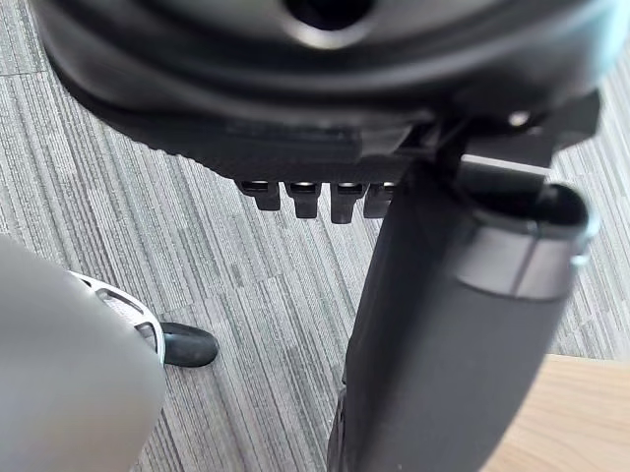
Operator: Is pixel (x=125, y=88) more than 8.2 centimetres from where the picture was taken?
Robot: nope
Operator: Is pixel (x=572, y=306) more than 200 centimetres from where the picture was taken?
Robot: nope
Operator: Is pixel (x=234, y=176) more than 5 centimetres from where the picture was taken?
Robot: yep
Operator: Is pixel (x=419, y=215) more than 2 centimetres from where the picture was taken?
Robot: yep
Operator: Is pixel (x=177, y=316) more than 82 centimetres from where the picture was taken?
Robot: nope
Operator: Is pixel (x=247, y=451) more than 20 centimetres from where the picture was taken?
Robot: yep
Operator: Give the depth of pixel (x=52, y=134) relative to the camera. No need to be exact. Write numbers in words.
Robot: fifty centimetres
